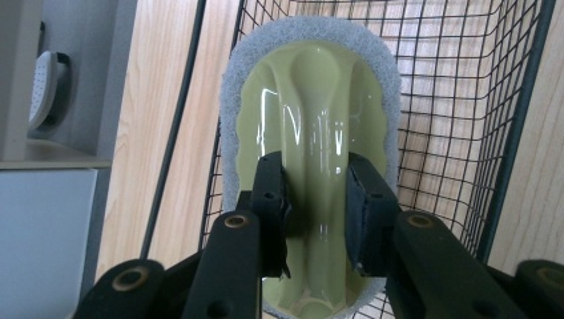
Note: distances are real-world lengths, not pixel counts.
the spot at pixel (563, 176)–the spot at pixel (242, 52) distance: 19.0 cm
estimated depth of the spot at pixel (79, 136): 134.9 cm
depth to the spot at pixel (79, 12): 136.1 cm
